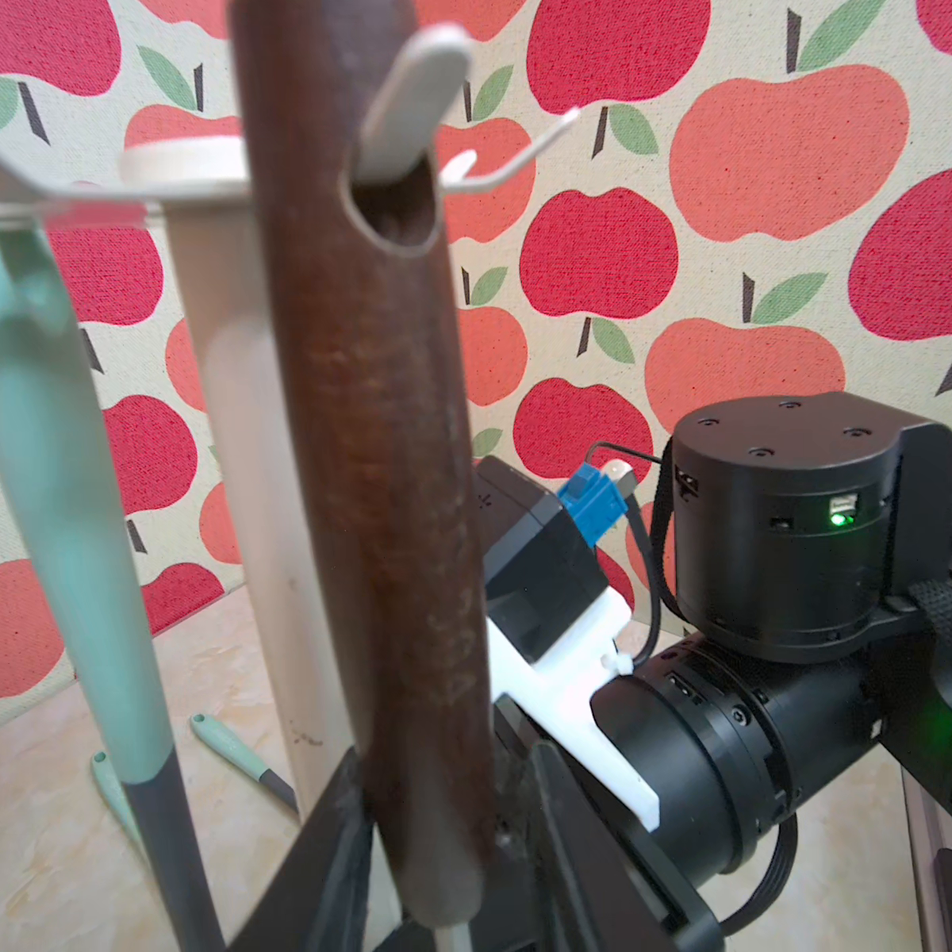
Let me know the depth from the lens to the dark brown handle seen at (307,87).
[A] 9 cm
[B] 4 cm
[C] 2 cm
[B] 4 cm
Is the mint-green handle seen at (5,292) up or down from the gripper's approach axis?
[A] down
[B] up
[B] up
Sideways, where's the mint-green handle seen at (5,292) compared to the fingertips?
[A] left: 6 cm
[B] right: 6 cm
[A] left: 6 cm
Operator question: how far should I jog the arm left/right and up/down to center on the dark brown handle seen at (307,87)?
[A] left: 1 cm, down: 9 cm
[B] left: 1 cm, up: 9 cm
[B] left: 1 cm, up: 9 cm
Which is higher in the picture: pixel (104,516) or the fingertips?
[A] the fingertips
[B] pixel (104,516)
[B] pixel (104,516)
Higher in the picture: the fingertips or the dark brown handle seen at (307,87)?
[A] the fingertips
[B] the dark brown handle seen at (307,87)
[B] the dark brown handle seen at (307,87)
